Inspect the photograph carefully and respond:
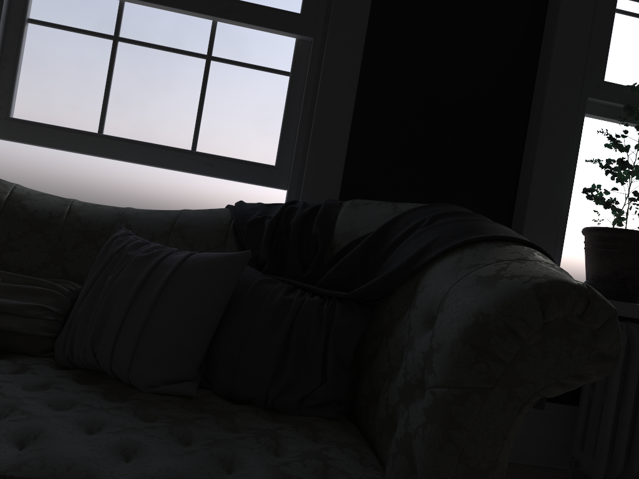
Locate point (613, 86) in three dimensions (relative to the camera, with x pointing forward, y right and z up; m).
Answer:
(2.80, 1.49, 0.83)

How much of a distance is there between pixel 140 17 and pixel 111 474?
2.19m

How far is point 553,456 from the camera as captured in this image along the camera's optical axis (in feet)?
9.43

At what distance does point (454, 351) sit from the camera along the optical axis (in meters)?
1.14

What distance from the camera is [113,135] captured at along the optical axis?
2.57 meters

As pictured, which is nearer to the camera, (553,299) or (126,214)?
(553,299)

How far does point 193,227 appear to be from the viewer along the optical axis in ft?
6.64

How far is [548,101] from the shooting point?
2.73 m

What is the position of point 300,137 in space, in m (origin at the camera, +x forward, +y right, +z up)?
(2.60, -0.09, 0.53)

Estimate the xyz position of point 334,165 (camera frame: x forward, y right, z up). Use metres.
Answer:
(2.60, 0.07, 0.40)

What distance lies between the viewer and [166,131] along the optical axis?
8.53 ft

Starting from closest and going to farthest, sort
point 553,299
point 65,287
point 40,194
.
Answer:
point 553,299, point 65,287, point 40,194

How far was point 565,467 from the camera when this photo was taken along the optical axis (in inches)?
114

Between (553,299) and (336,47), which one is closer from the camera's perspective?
(553,299)

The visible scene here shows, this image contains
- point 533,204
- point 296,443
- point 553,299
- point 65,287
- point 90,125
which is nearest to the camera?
point 553,299

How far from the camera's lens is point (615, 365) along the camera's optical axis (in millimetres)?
1135

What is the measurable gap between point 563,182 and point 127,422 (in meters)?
2.33

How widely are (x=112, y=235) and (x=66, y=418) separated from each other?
0.87m

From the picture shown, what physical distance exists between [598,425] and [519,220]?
104 cm

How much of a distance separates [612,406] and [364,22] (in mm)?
2116

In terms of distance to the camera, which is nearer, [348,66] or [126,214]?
[126,214]

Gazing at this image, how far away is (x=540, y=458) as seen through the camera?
286cm

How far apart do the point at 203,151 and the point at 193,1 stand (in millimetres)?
677
